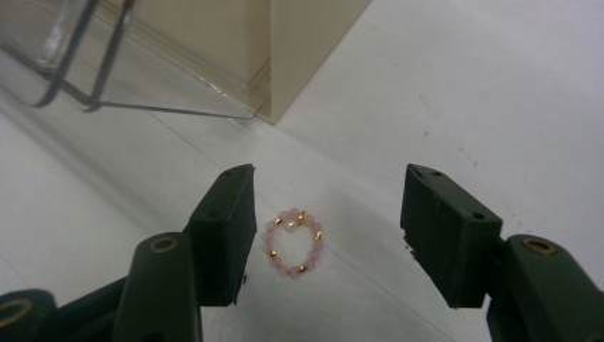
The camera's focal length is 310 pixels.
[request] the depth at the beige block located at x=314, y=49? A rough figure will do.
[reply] 14 centimetres
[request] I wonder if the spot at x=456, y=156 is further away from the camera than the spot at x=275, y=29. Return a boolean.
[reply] true
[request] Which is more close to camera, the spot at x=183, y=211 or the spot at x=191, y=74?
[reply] the spot at x=183, y=211
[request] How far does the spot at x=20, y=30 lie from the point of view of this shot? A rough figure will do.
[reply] 18 centimetres
